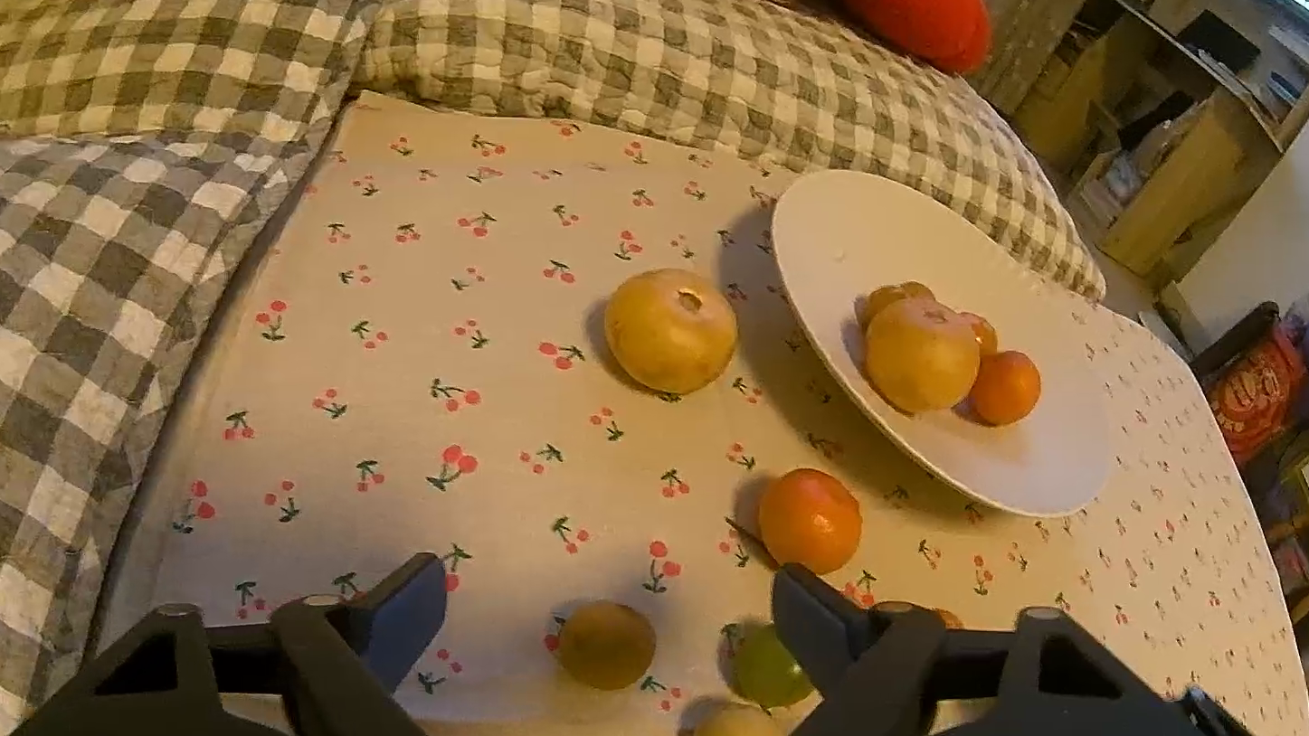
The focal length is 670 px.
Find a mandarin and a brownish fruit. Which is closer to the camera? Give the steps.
Mandarin: pixel (809, 520), depth ≈ 21.7 cm
Brownish fruit: pixel (607, 646), depth ≈ 18.1 cm
Compare the depths: 18.1 < 21.7
Closer to the camera: brownish fruit
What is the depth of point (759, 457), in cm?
26.2
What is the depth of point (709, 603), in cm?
21.9
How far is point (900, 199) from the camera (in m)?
0.348
